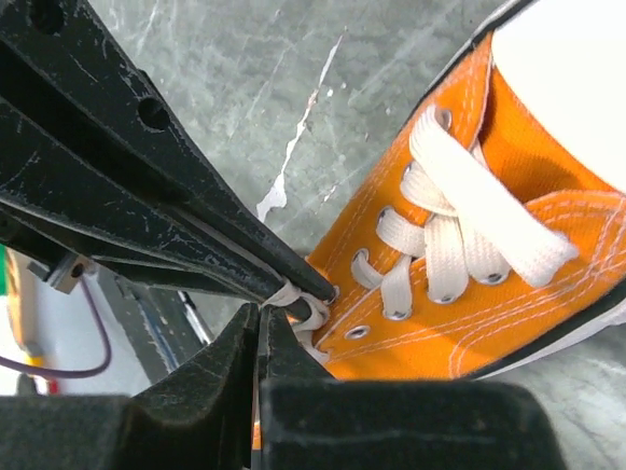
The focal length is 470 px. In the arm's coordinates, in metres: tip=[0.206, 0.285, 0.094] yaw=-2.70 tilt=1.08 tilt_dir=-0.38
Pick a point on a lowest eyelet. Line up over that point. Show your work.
Lowest eyelet: at (361, 329)
Spot straight below the gripper: (419, 280)
Error right in the image ≈ 0.014 m, ignoring height (the point only appears left of the landing spot because of the viewpoint)
Error up in the image ≈ -0.007 m
Image right, in the arm's axes = (cos(yaw), sin(yaw)) = (cos(-2.70), sin(-2.70)) = (-0.904, -0.427)
Image up, in the arm's axes = (-sin(yaw), cos(yaw)) = (0.427, -0.904)
Move = error right * image right + error up * image up = 0.014 * (-0.904, -0.427) + (-0.007) * (0.427, -0.904) = (-0.016, 0.000) m
Target = tip + move = (0.206, 0.285) + (-0.016, 0.000) = (0.190, 0.285) m
Distance to move = sqrt((-0.016)^2 + 0.000^2) = 0.016 m
Already lined up (within 0.02 m)? 0.016 < 0.02, so yes
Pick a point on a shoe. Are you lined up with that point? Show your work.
Shoe: at (529, 221)
Spot straight below the gripper: (419, 280)
Error right in the image ≈ 0.068 m
Error up in the image ≈ 0.033 m
Image right, in the arm's axes = (cos(yaw), sin(yaw)) = (cos(-2.70), sin(-2.70)) = (-0.904, -0.427)
Image up, in the arm's axes = (-sin(yaw), cos(yaw)) = (0.427, -0.904)
Move = error right * image right + error up * image up = 0.068 * (-0.904, -0.427) + 0.033 * (0.427, -0.904) = (-0.047, -0.059) m
Target = tip + move = (0.206, 0.285) + (-0.047, -0.059) = (0.159, 0.226) m
Distance to move = sqrt((-0.047)^2 + (-0.059)^2) = 0.075 m
Lined up (within 0.02 m)? 0.075 >= 0.02, so no
